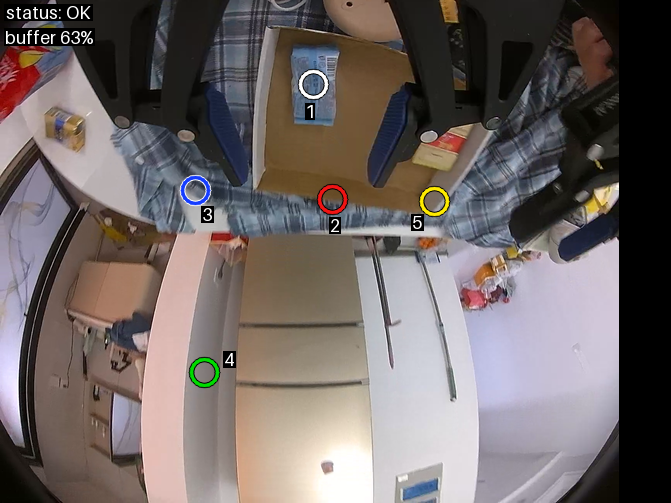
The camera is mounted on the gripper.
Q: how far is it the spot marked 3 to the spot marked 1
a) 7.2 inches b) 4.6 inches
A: a)
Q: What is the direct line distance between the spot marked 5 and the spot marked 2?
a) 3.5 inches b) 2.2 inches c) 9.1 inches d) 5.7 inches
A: d)
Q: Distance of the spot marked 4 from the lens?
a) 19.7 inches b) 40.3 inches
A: b)
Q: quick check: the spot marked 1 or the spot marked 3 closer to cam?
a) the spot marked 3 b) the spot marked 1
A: b)
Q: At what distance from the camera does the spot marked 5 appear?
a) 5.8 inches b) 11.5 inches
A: b)
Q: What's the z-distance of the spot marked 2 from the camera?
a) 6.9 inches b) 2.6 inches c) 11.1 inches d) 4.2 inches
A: c)
